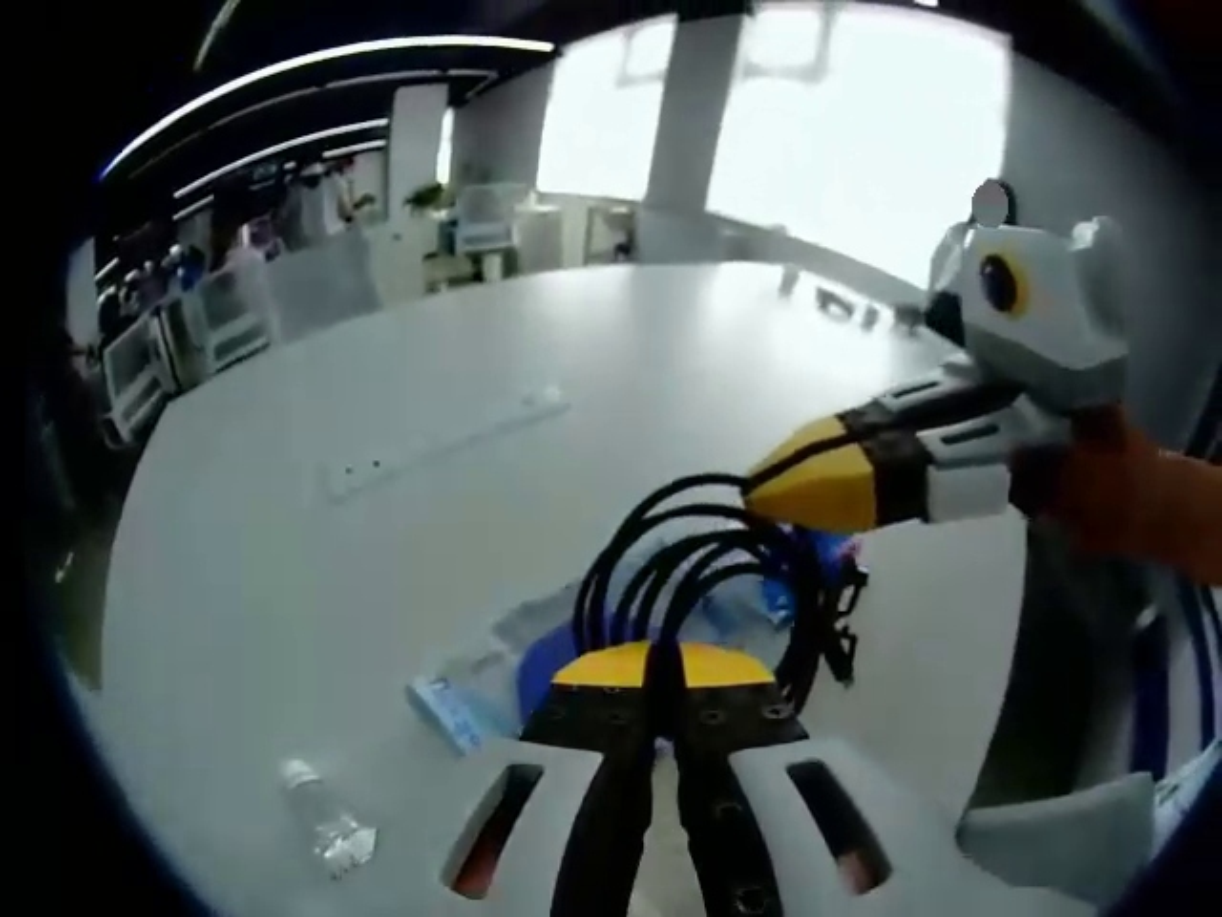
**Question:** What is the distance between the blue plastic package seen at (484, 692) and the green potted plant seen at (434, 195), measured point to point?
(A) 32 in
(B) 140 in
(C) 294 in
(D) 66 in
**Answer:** (B)

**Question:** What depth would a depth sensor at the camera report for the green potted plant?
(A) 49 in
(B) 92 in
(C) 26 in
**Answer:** (B)

